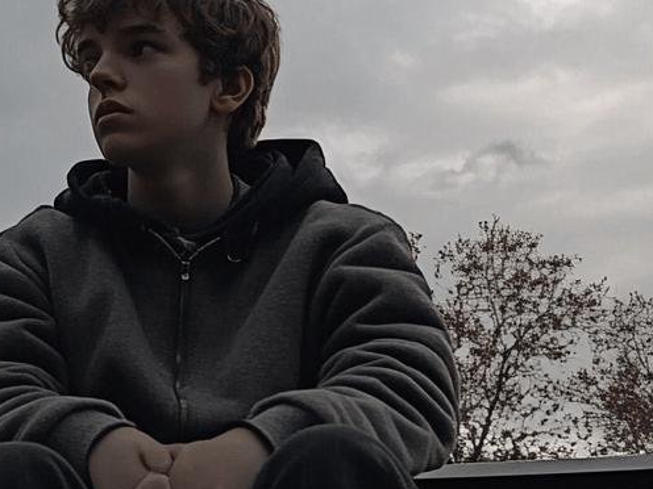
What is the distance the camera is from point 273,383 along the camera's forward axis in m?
1.85

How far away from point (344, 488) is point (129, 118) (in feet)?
2.89

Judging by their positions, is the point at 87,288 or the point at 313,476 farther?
the point at 87,288

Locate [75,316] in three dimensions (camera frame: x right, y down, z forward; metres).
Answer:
(-0.42, 0.12, 1.93)

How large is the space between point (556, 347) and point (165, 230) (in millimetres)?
20638

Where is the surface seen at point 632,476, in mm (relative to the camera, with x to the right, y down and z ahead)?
(568, 439, 2342)

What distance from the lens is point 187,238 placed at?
202cm

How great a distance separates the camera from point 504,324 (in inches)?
872

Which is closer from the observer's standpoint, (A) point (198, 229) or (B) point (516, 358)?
(A) point (198, 229)

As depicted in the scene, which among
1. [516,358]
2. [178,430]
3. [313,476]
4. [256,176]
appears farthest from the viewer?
[516,358]

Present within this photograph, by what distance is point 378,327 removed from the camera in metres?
1.77

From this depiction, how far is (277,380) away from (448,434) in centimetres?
29

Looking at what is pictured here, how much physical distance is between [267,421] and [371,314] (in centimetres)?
39

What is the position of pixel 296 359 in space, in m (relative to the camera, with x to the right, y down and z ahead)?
(-0.05, 0.18, 1.89)

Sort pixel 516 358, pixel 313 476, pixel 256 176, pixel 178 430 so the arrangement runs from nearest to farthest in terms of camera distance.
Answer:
1. pixel 313 476
2. pixel 178 430
3. pixel 256 176
4. pixel 516 358

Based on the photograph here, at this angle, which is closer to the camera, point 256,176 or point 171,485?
point 171,485

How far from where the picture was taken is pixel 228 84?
2109 millimetres

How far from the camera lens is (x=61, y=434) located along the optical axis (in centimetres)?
149

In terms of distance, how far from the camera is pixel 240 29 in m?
2.08

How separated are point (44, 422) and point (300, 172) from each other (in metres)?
0.79

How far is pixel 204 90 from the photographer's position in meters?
2.03

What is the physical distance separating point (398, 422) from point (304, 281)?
1.37 ft

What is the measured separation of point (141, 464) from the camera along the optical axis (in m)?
1.43
